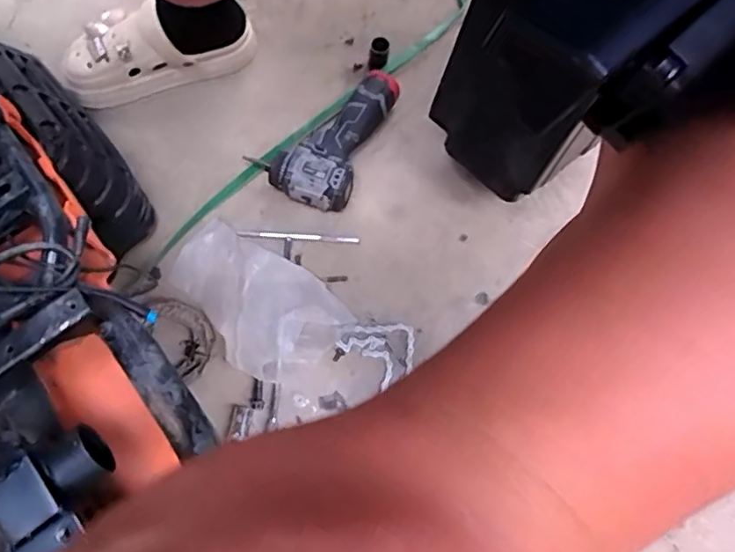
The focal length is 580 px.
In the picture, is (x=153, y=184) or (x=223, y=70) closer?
(x=153, y=184)

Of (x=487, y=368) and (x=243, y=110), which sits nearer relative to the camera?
(x=487, y=368)

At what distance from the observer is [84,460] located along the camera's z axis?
0.357 m

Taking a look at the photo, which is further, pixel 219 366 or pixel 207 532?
pixel 219 366

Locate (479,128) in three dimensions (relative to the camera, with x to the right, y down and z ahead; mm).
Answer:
(125, -166, 663)

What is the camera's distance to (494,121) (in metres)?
0.637

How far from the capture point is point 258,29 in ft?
2.788

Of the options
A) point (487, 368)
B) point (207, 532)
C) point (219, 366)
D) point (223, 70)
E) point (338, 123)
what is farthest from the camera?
point (223, 70)

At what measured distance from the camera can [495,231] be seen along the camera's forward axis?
0.765 metres

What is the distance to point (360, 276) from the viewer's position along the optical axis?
0.737 meters

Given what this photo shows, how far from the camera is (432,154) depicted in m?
0.804

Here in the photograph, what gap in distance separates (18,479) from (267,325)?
362 mm

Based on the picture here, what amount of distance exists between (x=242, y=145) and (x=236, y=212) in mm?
108

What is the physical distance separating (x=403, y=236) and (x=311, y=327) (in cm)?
17.8

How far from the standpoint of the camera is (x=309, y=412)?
0.678 m

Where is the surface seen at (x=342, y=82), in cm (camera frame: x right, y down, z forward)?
(-3.7, -27.9, 83.6)

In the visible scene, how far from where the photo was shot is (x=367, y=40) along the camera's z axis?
2.830 ft

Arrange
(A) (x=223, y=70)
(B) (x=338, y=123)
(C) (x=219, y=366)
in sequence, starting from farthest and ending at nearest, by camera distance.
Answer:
(A) (x=223, y=70) > (B) (x=338, y=123) > (C) (x=219, y=366)

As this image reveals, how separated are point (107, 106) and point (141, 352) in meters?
0.509

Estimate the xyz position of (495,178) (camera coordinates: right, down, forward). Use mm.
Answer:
(148, -114, 690)

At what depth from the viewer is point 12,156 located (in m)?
0.458

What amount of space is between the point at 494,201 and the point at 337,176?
0.708ft
